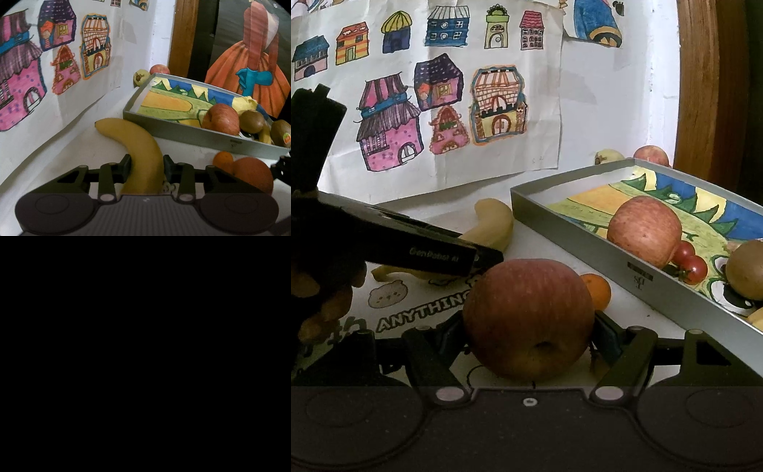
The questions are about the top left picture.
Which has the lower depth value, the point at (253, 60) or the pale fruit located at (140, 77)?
pale fruit located at (140, 77)
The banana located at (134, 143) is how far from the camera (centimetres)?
15.7
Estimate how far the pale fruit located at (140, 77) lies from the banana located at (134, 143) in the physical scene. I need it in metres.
0.252
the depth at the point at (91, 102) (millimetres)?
211
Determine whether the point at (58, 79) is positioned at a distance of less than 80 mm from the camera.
no
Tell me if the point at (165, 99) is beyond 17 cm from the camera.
yes
